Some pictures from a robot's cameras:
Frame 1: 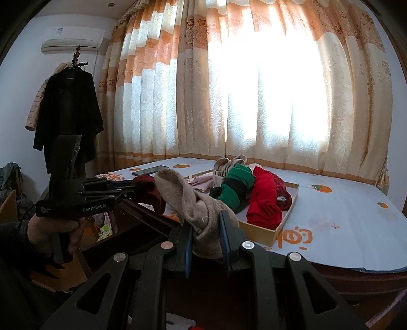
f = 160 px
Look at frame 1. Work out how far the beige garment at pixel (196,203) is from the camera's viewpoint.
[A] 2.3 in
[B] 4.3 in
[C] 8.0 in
[B] 4.3 in
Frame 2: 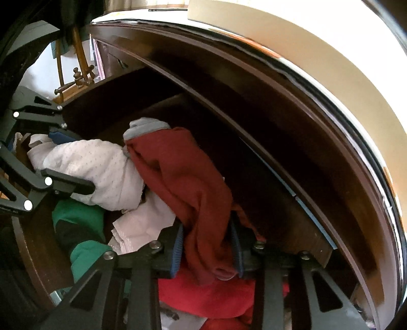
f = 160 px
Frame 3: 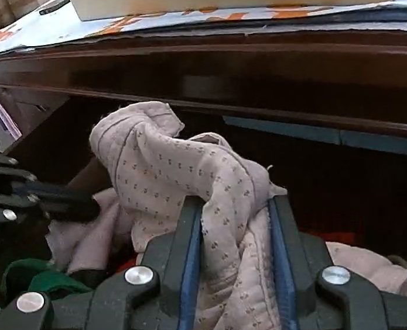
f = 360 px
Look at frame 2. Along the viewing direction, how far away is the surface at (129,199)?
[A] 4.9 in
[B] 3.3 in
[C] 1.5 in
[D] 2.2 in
[A] 4.9 in
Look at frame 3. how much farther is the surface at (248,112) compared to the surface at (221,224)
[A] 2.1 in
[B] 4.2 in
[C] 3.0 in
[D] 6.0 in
[B] 4.2 in
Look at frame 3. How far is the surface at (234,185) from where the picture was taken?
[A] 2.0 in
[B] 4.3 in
[B] 4.3 in
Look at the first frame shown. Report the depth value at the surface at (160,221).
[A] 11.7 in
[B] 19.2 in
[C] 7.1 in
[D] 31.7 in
[A] 11.7 in
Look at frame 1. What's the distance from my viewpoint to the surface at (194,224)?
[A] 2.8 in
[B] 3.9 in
[B] 3.9 in
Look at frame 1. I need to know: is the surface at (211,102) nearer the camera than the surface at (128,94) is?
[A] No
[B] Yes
[B] Yes
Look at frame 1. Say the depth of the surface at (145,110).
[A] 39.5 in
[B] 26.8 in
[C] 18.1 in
[A] 39.5 in
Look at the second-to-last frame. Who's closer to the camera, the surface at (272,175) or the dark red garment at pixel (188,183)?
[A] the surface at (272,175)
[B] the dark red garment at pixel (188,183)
[B] the dark red garment at pixel (188,183)
